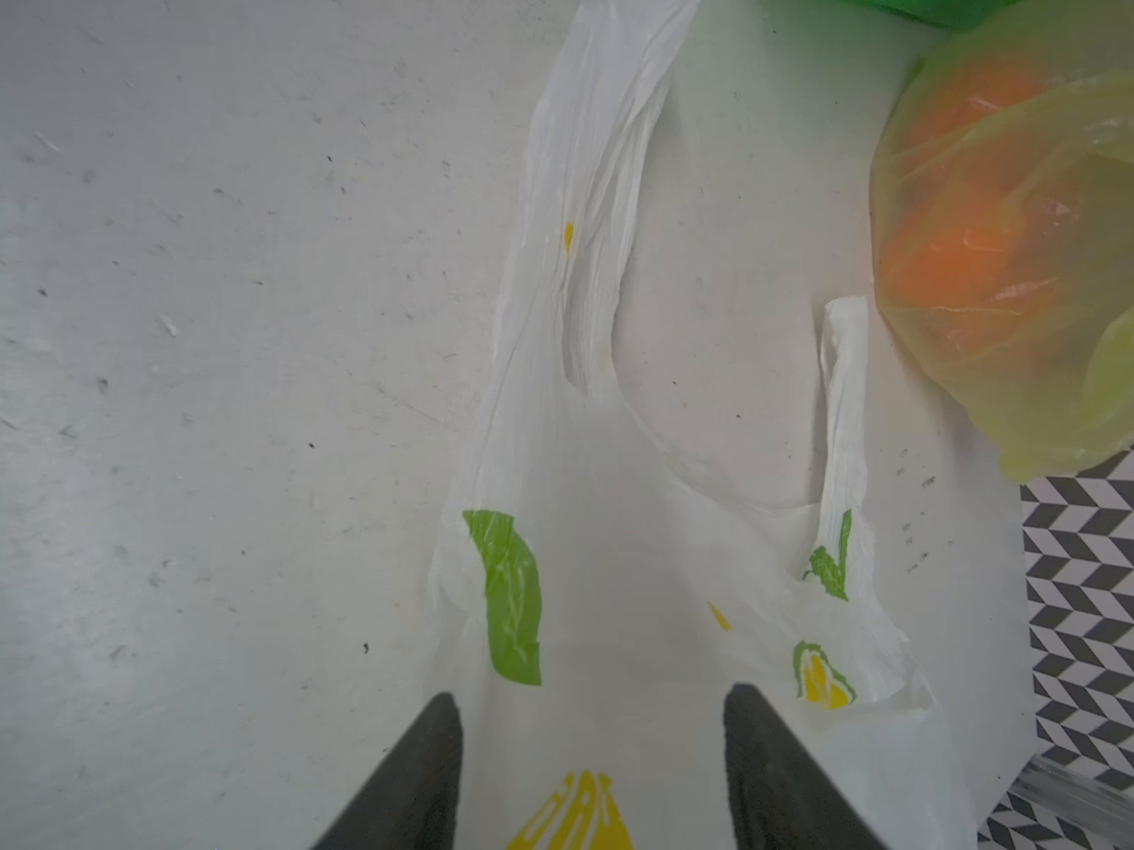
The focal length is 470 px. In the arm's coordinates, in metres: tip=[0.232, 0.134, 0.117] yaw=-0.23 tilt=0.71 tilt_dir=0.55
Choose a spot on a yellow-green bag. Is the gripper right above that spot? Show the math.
Yellow-green bag: at (1040, 163)
Where the gripper would land: (422, 585)
Error right in the image ≈ 0.259 m
Error up in the image ≈ 0.181 m
Image right, in the arm's axes = (cos(yaw), sin(yaw)) = (cos(-0.23), sin(-0.23)) = (0.974, -0.228)
Image up, in the arm's axes = (-sin(yaw), cos(yaw)) = (0.228, 0.974)
Move = error right · image right + error up · image up = 0.259 · (0.974, -0.228) + 0.181 · (0.228, 0.974) = (0.294, 0.117) m
New position = tip + move = (0.232, 0.134) + (0.294, 0.117) = (0.526, 0.251) m
Length of the move = √(0.294² + 0.117²) = 0.316 m
Lined up (within 0.02 m)? 0.316 ≥ 0.02, so no
